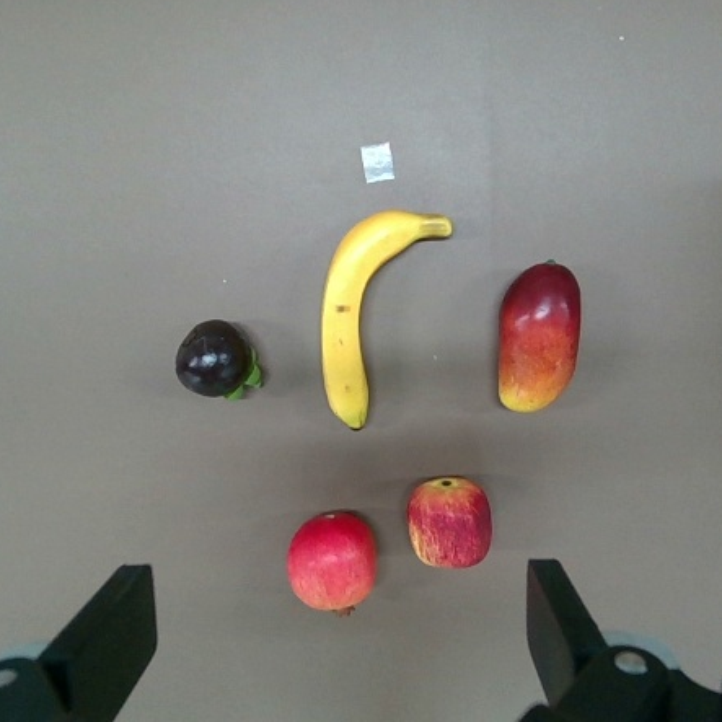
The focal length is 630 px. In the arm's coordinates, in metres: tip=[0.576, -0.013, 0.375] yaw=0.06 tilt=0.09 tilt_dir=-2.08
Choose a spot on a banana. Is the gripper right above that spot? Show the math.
Banana: at (346, 313)
Where the gripper would land: (395, 336)
Gap right in the picture ≈ -0.038 m
Gap up in the picture ≈ 0.024 m
Picture right, in the arm's axes = (cos(yaw), sin(yaw)) = (cos(0.06), sin(0.06)) = (0.998, 0.060)
Picture up, in the arm's axes = (-sin(yaw), cos(yaw)) = (-0.060, 0.998)
Move = gap right · picture right + gap up · picture up = -0.038 · (0.998, 0.060) + 0.024 · (-0.060, 0.998) = (-0.039, 0.022) m
Target = tip + move = (0.576, -0.013) + (-0.039, 0.022) = (0.537, 0.009) m
Length of the move = √((-0.039)² + 0.022²) = 0.045 m
Lined up (within 0.02 m)? 0.045 ≥ 0.02, so no
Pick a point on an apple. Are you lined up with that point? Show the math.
Apple: at (452, 523)
Where the gripper would land: (395, 336)
Gap right in the picture ≈ 0.046 m
Gap up in the picture ≈ -0.142 m
Picture right, in the arm's axes = (cos(yaw), sin(yaw)) = (cos(0.06), sin(0.06)) = (0.998, 0.060)
Picture up, in the arm's axes = (-sin(yaw), cos(yaw)) = (-0.060, 0.998)
Move = gap right · picture right + gap up · picture up = 0.046 · (0.998, 0.060) + (-0.142) · (-0.060, 0.998) = (0.054, -0.139) m
Target = tip + move = (0.576, -0.013) + (0.054, -0.139) = (0.630, -0.152) m
Length of the move = √(0.054² + (-0.139)²) = 0.149 m
Lined up (within 0.02 m)? 0.149 ≥ 0.02, so no
